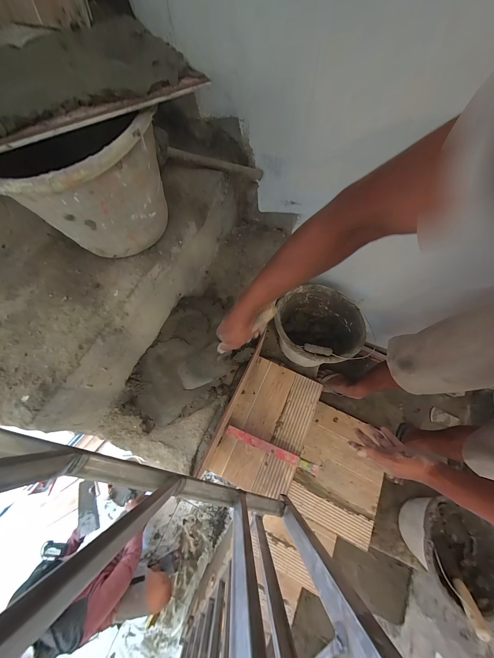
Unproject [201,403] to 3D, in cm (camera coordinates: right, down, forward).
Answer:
(-11.0, 17.9, 54.1)

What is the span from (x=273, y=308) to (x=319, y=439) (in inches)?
29.85

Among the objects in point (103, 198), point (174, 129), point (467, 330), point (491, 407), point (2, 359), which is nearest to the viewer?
point (103, 198)

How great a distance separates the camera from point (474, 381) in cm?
51.5

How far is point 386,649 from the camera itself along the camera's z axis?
207 millimetres

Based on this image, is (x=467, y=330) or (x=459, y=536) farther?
(x=459, y=536)

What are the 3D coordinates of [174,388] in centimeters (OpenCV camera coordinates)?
(-17.5, 14.5, 54.6)

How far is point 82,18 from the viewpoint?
1.188ft

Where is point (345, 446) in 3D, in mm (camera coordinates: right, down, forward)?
(419, 498, 949)

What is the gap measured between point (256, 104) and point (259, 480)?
99.5cm

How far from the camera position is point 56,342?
377 millimetres

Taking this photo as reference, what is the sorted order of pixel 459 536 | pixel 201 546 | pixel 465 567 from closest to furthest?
pixel 465 567
pixel 459 536
pixel 201 546

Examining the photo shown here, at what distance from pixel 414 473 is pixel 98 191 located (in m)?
0.677

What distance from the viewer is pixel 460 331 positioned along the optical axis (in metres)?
0.523

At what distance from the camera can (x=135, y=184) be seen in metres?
0.347

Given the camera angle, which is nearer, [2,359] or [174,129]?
[2,359]

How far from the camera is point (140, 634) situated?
1494mm

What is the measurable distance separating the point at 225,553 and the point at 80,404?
1260mm

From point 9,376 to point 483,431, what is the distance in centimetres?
105.2

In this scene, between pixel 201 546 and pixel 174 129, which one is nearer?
pixel 174 129

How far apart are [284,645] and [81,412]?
513mm

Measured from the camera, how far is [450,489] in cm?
36.8

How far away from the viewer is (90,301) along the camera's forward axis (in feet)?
1.353
